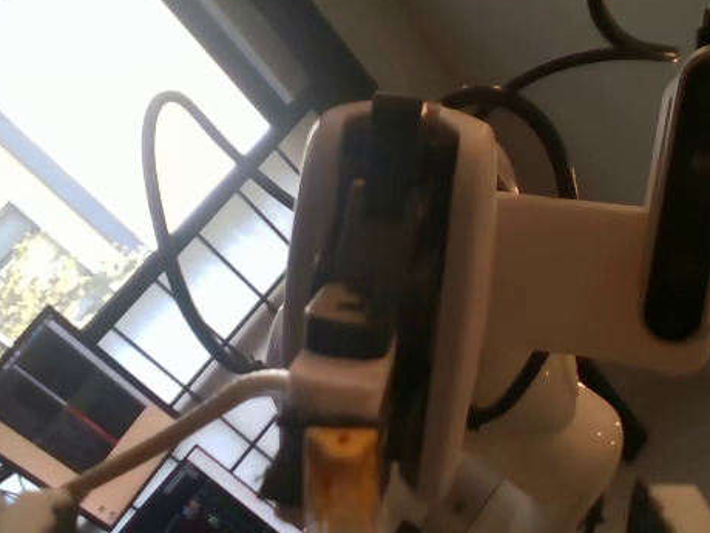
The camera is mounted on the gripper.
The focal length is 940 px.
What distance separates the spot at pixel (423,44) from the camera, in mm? 2780 millimeters.
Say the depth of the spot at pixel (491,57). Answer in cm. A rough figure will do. The spot at pixel (491,57) sits about 261 centimeters away.
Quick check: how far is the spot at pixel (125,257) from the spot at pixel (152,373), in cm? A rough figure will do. 42 centimeters or so.
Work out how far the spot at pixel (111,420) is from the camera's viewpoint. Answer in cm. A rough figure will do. Somewhere near 199 centimeters.
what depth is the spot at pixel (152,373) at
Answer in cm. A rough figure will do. 252 centimeters or so.
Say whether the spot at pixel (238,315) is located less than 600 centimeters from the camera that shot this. yes
